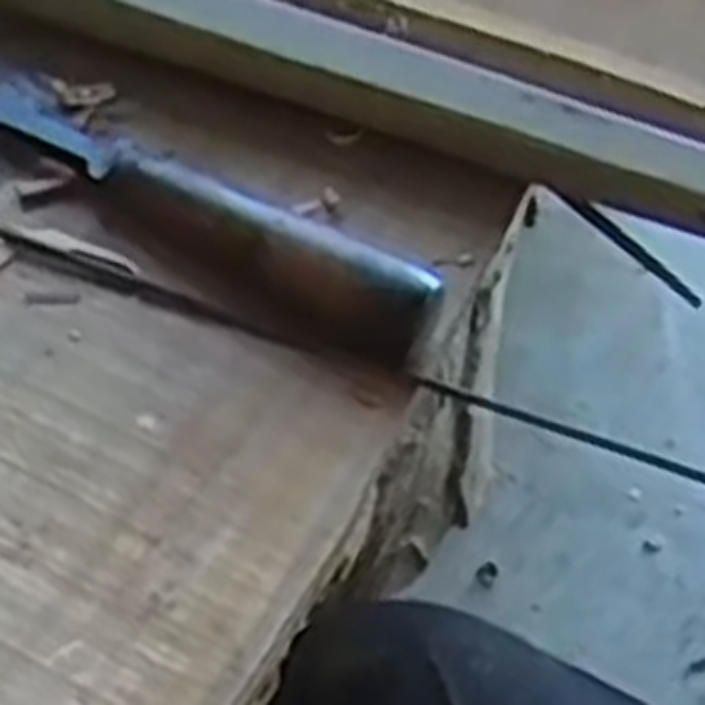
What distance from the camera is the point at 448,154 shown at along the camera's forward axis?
22.85 inches

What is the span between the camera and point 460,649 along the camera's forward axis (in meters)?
0.548

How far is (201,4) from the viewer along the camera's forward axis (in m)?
0.575

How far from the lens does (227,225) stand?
1.751ft

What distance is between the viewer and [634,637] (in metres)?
0.835

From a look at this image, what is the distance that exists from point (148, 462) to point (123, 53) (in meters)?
0.178

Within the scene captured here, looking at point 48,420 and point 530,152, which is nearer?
point 48,420

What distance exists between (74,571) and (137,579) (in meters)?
0.020

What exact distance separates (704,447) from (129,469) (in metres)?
0.503

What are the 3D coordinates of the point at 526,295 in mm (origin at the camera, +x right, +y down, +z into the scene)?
(111, -37, 958)

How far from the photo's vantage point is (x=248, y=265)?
1.747 ft

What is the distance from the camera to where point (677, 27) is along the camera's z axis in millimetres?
607

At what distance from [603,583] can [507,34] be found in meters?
0.374

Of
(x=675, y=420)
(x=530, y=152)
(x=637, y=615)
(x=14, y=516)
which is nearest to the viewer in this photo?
(x=14, y=516)

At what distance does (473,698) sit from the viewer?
21.01 inches

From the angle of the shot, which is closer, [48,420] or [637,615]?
[48,420]

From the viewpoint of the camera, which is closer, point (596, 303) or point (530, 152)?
point (530, 152)

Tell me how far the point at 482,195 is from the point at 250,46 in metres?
0.108

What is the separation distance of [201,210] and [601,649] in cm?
41.0

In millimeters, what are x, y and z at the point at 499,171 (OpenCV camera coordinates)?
(57, -71, 578)

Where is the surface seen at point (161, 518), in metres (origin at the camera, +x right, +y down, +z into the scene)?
(-0.063, 0.055, 0.491)

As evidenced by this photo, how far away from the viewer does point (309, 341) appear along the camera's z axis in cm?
53.1

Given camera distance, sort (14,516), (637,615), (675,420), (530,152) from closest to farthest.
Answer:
(14,516)
(530,152)
(637,615)
(675,420)
